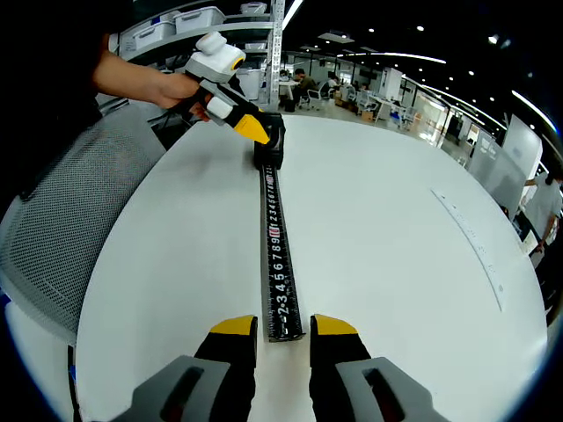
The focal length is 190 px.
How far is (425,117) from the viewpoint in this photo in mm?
3225

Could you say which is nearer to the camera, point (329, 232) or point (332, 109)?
point (329, 232)

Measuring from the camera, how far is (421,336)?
0.12 metres

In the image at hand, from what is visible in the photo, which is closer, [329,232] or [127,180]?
[329,232]

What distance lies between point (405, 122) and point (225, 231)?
5.42 meters

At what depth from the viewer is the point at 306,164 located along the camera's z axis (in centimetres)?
30.0

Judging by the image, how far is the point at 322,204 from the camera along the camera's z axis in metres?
0.23

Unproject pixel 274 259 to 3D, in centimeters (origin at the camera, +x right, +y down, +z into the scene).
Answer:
(-0.8, 3.0, 15.5)

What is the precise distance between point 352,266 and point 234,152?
29.1 cm

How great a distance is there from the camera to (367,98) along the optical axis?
11.691ft

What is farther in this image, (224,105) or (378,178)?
(378,178)

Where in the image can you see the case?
(270, 145)

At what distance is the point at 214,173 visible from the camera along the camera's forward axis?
0.890ft

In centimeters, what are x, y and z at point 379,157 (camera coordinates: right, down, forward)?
(21.7, -15.3, 36.5)

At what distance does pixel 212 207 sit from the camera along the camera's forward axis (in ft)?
0.70

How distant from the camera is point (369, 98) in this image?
11.516 ft

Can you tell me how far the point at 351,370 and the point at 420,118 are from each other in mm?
5666

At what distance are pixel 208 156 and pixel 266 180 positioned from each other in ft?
0.54
